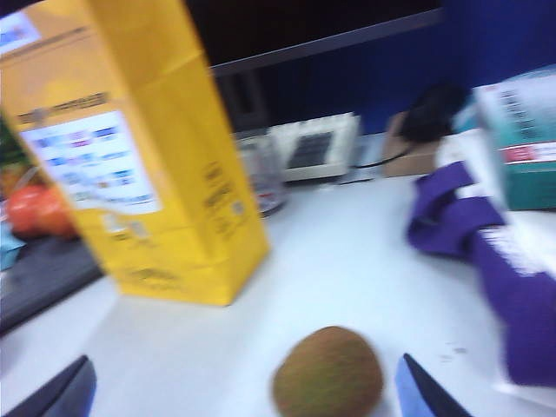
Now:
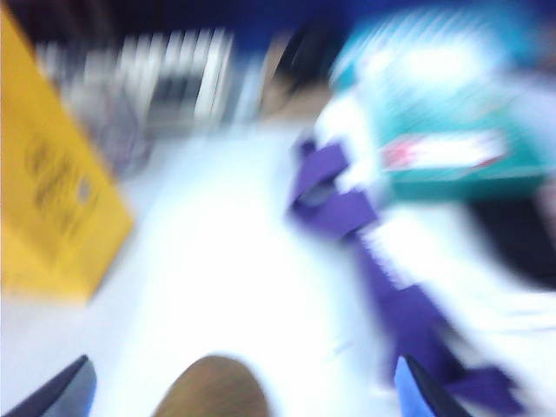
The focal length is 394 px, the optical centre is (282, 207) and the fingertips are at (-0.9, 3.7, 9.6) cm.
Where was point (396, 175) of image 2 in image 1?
[516, 167]
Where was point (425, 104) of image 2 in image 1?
[549, 113]
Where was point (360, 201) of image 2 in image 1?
[482, 204]
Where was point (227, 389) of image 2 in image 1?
[345, 345]
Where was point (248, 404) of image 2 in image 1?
[362, 361]
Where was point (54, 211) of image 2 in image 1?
[216, 215]
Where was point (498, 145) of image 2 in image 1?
out of view
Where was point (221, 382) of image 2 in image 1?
[341, 340]
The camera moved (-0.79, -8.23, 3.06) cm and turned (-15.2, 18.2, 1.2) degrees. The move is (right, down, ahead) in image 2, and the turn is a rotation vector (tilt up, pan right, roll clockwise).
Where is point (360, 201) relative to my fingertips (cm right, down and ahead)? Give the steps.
In image 1: (482, 204)
Lens distortion: small
Without the rotation = (482, 204) rotated by (15.2, -18.2, -1.2) degrees = (345, 99)
Shift in y = 99 − 201 = -102 px
Pixels from centre = 99 − 207 = -108 px
Depth = (focal length × move down − pixels from centre × move ahead) / shift = (394 × (-8.23) − (-108) × 3.06) / (-102) = (-3242.62 − (-330.48)) / (-102) = -2912.14 / (-102) = 28.6 cm
Right of the camera = (x − centre x) × depth / focal length = (360 − 282) × 28.6 / 394 = 5.7 cm
Down from the camera = (y − centre y) × depth / focal length = (201 − 207) × 28.6 / 394 = -0.4 cm
Offset = (right, down, depth) − fingertips = (5.7, -0.4, 28.6) − (-0.9, 3.7, 9.6) = (6.6, -4.1, 19.0) cm
Between the fingers? no
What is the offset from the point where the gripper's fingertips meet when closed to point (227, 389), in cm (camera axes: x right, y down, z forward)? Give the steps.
In image 1: (345, 345)
Lens distortion: small
Without the rotation = (345, 345) rotated by (15.2, -18.2, -1.2) degrees = (220, 234)
Shift in y = 234 − 389 = -155 px
Pixels from centre = 234 − 207 = 27 px
Depth = (focal length × move down − pixels from centre × move ahead) / shift = (394 × (-8.23) − 27 × 3.06) / (-155) = (-3242.62 − 82.62) / (-155) = -3325.24 / (-155) = 21.5 cm
Right of the camera = (x − centre x) × depth / focal length = (227 − 282) × 21.5 / 394 = -3.0 cm
Down from the camera = (y − centre y) × depth / focal length = (389 − 207) × 21.5 / 394 = 9.9 cm
Offset = (right, down, depth) − fingertips = (-3.0, 9.9, 21.5) − (-0.9, 3.7, 9.6) = (-2.1, 6.2, 11.9) cm
Between the fingers? no
